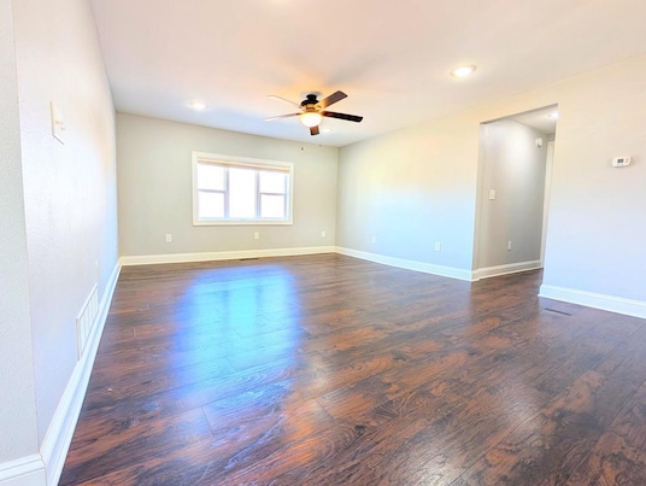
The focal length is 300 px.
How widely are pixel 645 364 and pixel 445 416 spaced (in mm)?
1605

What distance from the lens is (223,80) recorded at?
313 centimetres

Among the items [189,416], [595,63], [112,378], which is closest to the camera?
[189,416]

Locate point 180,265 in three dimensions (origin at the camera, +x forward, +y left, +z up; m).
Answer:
(4.70, 2.32, -0.36)

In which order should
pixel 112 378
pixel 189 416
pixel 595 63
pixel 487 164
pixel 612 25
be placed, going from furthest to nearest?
1. pixel 487 164
2. pixel 595 63
3. pixel 612 25
4. pixel 112 378
5. pixel 189 416

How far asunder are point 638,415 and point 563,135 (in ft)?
9.51

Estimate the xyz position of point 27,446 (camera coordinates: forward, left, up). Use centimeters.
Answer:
(88, 91, -62)

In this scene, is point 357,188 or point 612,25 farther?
point 357,188

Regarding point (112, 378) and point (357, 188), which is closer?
point (112, 378)

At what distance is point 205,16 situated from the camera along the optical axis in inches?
82.5

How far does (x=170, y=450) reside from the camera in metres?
1.15

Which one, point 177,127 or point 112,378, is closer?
point 112,378

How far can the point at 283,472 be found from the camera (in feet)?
3.58

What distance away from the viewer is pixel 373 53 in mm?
2649

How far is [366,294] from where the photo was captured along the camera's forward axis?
3456mm

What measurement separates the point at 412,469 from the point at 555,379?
47.6 inches

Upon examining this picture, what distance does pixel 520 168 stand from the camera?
486 centimetres

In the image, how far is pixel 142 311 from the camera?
2.59 m

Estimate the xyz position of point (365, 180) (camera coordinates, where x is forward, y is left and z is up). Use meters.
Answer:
(5.91, -0.81, 1.25)

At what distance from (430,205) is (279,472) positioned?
436 centimetres

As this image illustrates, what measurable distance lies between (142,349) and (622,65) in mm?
4728

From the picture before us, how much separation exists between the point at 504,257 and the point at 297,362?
426 centimetres

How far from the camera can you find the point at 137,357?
1814mm
